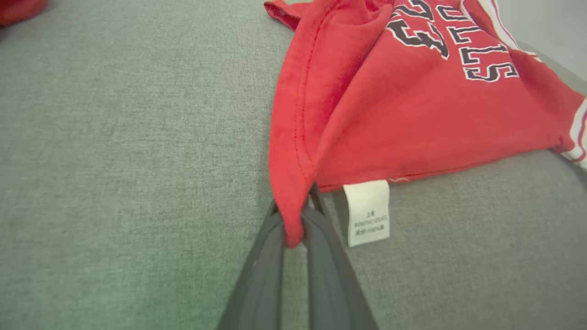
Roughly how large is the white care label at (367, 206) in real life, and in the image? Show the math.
Real size ≈ 3.3 cm
Edge pixels: (365, 182), (371, 241)
Apparent size = √((371 − 365)² + (241 − 182)²) = 59 px
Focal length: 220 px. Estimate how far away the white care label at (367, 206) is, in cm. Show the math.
Depth = focal length × real size ÷ apparent size = 220 × 3.3 ÷ 59 = 12.3 cm
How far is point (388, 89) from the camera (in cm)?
16.7
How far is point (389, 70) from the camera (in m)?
0.168
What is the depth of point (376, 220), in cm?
11.9
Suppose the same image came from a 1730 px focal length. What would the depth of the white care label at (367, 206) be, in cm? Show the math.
Depth = focal length × real size ÷ apparent size = 1730 × 3.3 ÷ 59 = 96.8 cm
